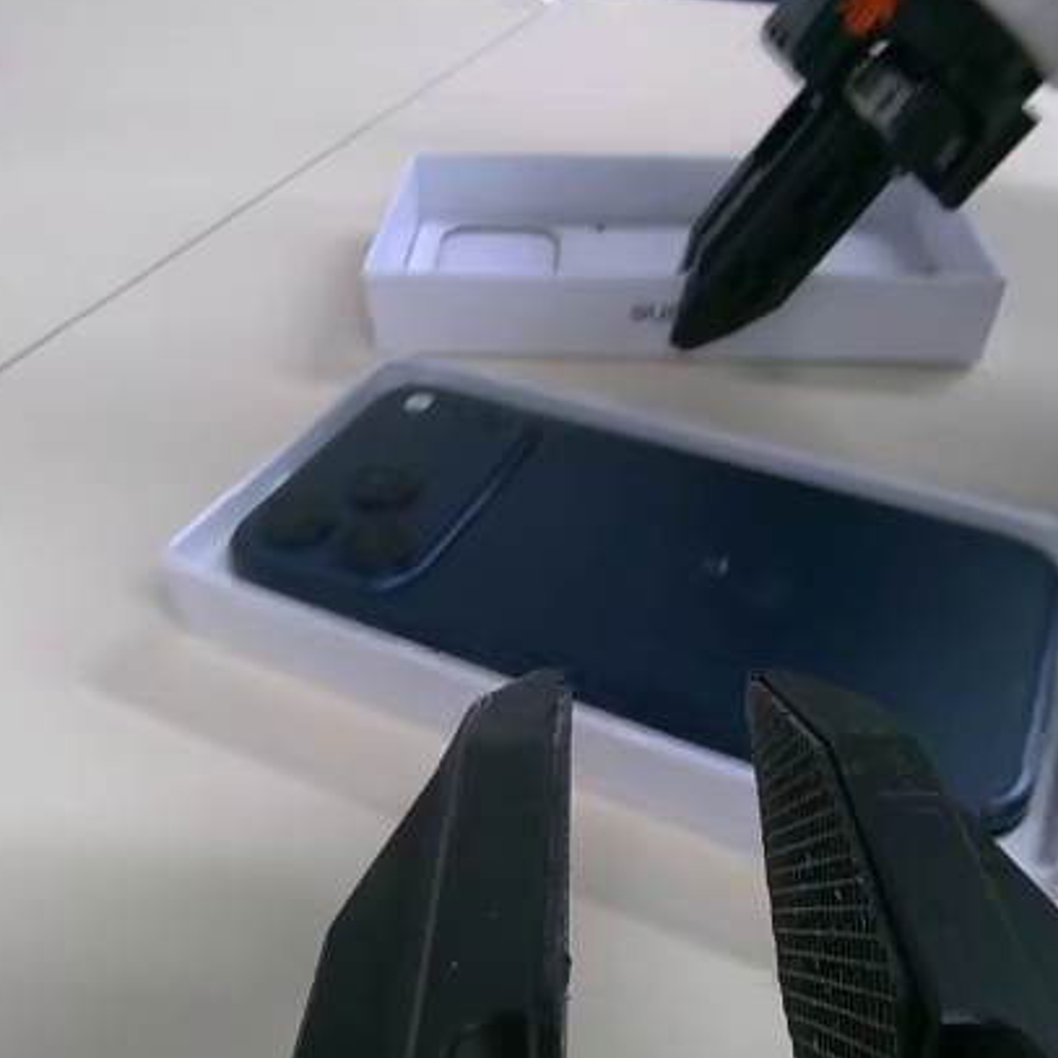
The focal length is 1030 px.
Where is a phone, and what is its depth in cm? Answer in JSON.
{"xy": [492, 497], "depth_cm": 21.3}
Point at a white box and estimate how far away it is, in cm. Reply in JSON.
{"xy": [492, 237], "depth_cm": 33.9}
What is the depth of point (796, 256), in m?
0.257
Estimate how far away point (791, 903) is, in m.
0.083
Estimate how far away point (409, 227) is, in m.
0.327
